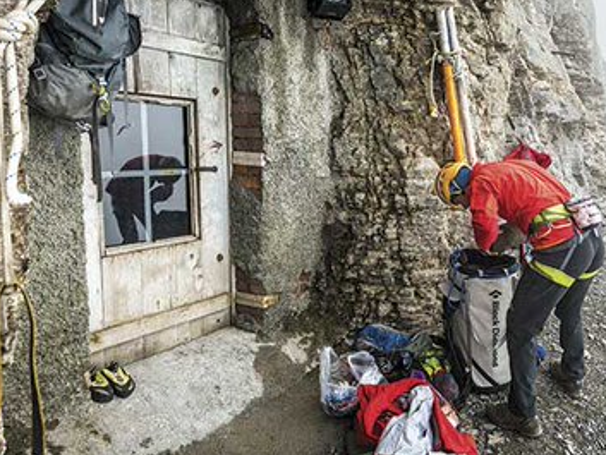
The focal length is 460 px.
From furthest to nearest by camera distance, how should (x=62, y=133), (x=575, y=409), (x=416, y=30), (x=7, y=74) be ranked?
(x=416, y=30)
(x=575, y=409)
(x=62, y=133)
(x=7, y=74)

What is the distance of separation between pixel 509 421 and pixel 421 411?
0.87 metres

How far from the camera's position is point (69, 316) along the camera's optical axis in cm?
289

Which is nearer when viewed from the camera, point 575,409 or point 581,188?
point 575,409

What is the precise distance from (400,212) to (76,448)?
2.84 m

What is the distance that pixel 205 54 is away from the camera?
358cm

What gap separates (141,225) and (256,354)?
1326 millimetres

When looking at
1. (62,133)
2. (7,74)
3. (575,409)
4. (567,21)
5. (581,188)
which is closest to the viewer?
(7,74)

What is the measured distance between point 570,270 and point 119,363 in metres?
3.17

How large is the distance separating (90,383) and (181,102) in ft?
6.57

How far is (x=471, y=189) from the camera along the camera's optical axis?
3.14 metres

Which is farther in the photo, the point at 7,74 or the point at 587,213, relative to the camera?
the point at 587,213

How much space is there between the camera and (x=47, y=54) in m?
2.48

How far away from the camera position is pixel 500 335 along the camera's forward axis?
126 inches

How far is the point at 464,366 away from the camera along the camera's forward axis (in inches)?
132

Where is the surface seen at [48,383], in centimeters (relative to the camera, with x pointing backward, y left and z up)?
(-286, 141, -87)

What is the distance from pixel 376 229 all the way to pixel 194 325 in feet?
5.70

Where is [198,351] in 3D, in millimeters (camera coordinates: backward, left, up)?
(-3694, 771, -932)

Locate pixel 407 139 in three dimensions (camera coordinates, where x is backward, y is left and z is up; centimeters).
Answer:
(-408, -98, 81)

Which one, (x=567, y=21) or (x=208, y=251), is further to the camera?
(x=567, y=21)

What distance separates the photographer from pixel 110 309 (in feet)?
11.0

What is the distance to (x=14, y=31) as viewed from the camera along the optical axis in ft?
4.81

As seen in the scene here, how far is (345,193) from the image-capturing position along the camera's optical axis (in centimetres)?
424
